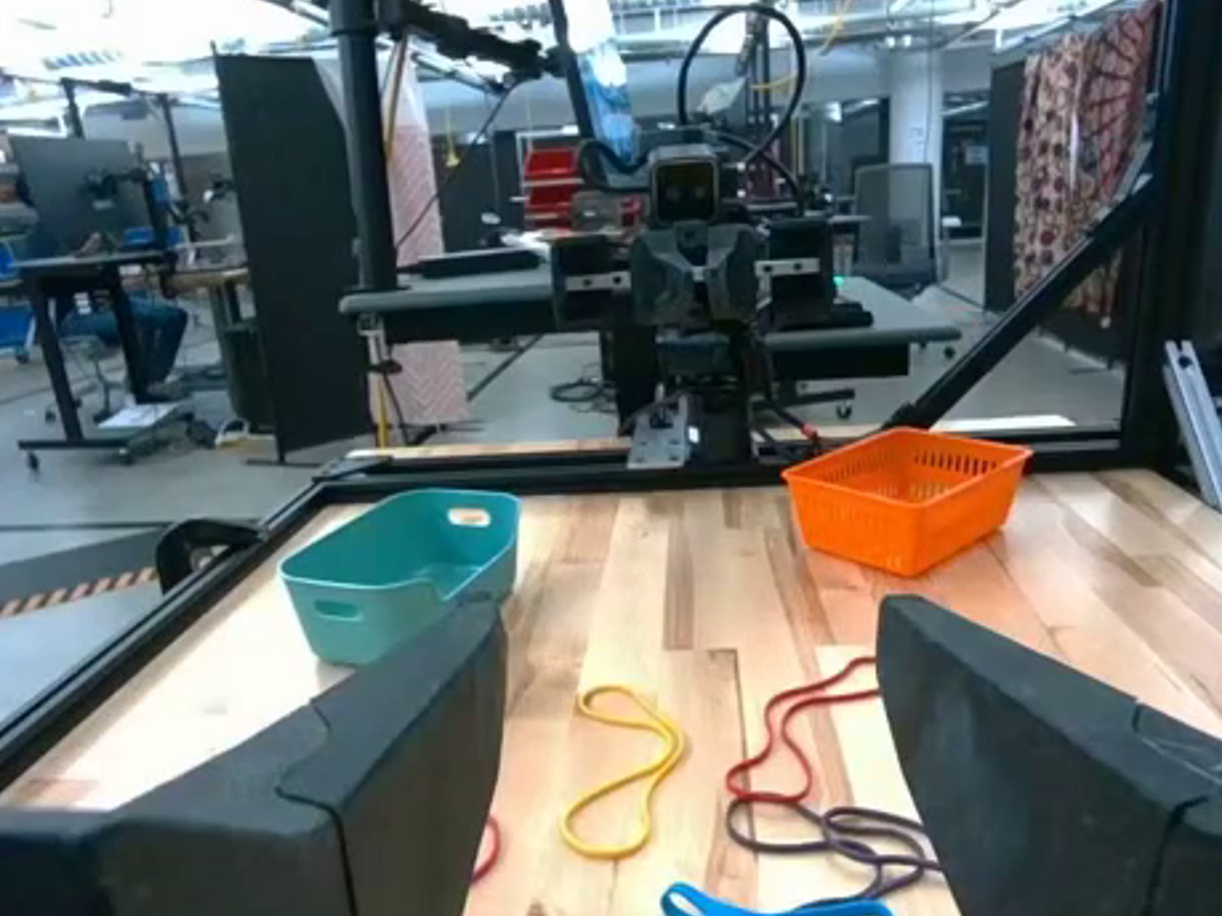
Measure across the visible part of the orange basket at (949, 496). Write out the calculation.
Physical size ~ 15.9 cm
Edge pixels: (787, 482), (1005, 518)
Apparent size = sqrt((1005 - 787)**2 + (518 - 482)**2) = 221 px
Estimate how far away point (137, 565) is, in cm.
302.3
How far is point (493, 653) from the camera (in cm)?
9.5
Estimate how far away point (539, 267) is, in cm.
133.4
